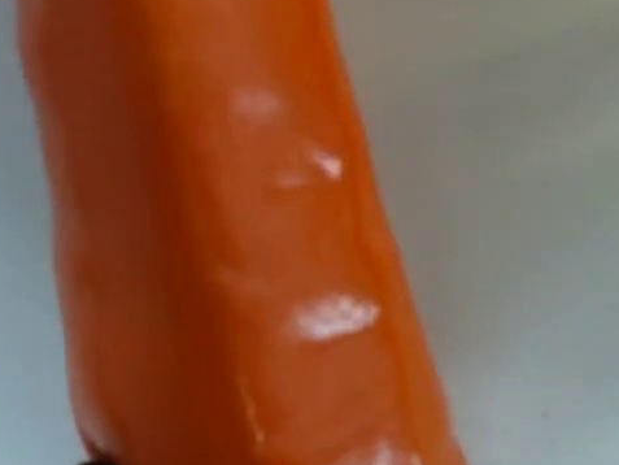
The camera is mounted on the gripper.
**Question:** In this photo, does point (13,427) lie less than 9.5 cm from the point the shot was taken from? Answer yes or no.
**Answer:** No.

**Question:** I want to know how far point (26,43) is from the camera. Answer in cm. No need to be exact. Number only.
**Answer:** 11

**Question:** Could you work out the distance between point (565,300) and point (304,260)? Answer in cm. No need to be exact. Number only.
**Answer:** 5

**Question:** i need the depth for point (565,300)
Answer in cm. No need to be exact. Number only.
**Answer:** 14

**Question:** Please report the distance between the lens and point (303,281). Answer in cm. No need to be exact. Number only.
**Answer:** 10

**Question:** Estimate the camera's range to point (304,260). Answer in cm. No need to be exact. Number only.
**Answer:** 10

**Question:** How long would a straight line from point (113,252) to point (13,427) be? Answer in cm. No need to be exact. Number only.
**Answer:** 5

